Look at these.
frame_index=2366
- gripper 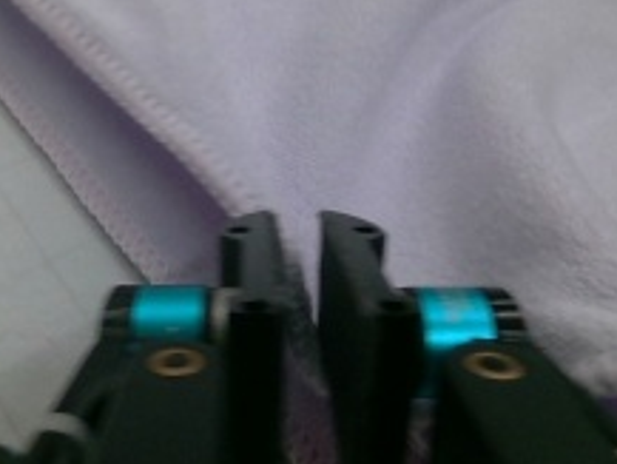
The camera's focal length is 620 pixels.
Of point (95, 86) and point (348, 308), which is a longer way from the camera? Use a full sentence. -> Checking point (95, 86) against point (348, 308), the farther from the camera turns out to be point (95, 86).
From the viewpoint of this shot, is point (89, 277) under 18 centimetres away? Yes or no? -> yes
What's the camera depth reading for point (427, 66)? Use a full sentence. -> In camera coordinates, point (427, 66) has a depth of 17.3 centimetres.
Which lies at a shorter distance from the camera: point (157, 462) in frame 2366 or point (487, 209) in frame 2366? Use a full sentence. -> Depth-wise, of point (157, 462) in frame 2366 and point (487, 209) in frame 2366, the nearer is point (157, 462) in frame 2366.
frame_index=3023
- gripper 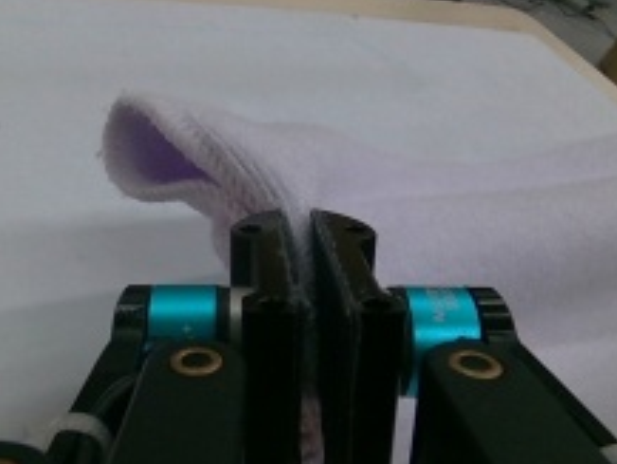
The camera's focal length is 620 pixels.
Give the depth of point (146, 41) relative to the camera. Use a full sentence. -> Measured from the camera, point (146, 41) is 27.5 centimetres away.
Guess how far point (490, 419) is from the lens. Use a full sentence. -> From where the picture was taken, point (490, 419) is about 6.3 centimetres away.
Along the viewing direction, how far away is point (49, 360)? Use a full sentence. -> The range from the camera to point (49, 360) is 15.3 centimetres.
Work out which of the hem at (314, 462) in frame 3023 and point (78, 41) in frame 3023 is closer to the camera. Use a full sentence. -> Of the hem at (314, 462) in frame 3023 and point (78, 41) in frame 3023, the camera is closer to the hem at (314, 462) in frame 3023.
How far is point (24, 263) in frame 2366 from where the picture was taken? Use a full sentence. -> Point (24, 263) in frame 2366 is at a depth of 11.2 centimetres.
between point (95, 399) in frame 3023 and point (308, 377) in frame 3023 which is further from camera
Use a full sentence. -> Of the pair point (95, 399) in frame 3023 and point (308, 377) in frame 3023, the one farther out is point (308, 377) in frame 3023.
